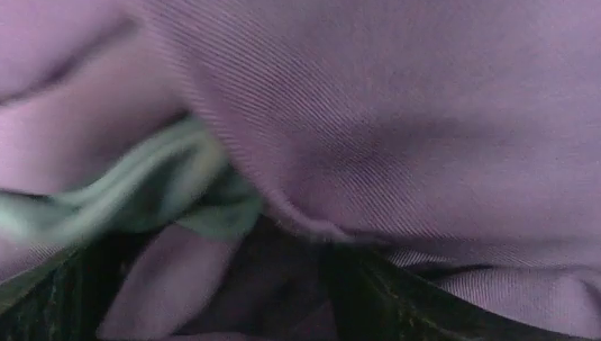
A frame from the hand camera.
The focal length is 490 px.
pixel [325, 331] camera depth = 0.14m
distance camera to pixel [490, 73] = 0.10m
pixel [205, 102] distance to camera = 0.10m
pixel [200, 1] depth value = 0.09m
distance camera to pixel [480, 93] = 0.11m
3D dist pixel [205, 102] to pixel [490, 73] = 0.06m
